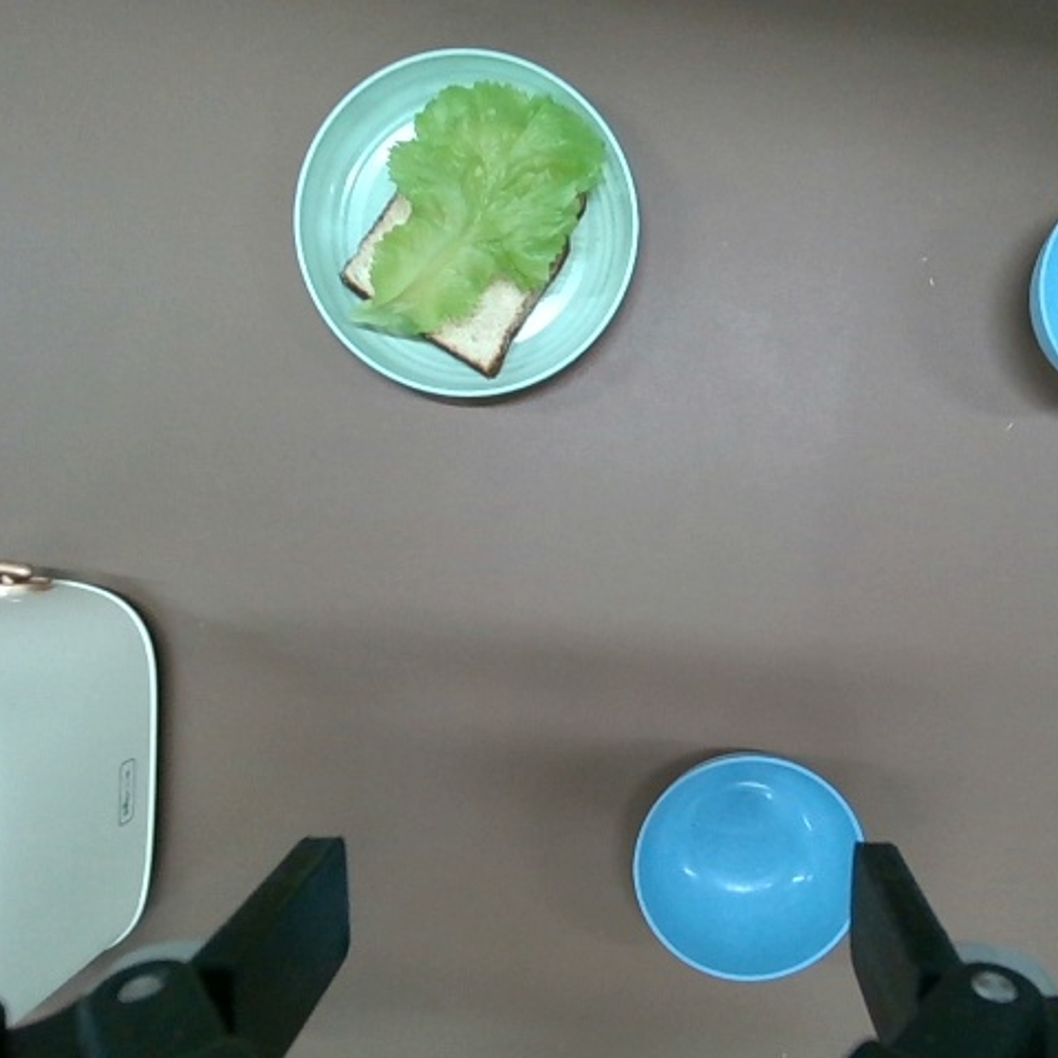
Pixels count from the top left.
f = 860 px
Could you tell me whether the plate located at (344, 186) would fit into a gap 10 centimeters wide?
no

